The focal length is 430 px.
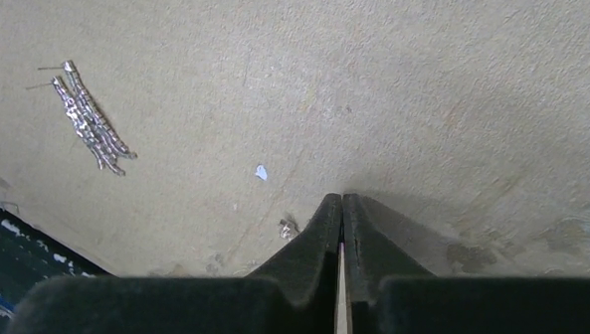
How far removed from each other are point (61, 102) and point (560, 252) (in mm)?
208

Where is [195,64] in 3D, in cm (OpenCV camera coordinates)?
(-3.6, -3.8, 16.2)

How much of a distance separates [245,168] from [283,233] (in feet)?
0.10

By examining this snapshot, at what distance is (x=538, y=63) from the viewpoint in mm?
109

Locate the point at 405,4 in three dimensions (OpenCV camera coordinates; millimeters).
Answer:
(32, -47, 120)

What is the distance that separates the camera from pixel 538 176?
0.391 ft

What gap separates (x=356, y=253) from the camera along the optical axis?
0.298 ft

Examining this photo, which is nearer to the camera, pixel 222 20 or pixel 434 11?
pixel 434 11

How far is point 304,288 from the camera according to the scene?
0.237 feet

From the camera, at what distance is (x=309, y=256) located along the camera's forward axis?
9.0cm

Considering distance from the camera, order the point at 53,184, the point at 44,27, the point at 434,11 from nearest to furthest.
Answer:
the point at 434,11
the point at 44,27
the point at 53,184

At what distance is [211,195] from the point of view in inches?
7.14

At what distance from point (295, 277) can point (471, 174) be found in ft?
0.25

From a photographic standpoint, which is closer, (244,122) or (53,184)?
(244,122)

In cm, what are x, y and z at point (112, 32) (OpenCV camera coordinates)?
(-7.0, -5.2, 17.5)

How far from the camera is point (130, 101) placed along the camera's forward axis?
18.3 cm

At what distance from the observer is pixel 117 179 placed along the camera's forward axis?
20.4 centimetres

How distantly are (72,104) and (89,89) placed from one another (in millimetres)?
13

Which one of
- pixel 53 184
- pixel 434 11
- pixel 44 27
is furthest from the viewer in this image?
pixel 53 184

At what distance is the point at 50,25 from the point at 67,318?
189 millimetres

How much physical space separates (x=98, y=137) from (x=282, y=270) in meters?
0.14

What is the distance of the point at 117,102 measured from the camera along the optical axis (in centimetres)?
18.7
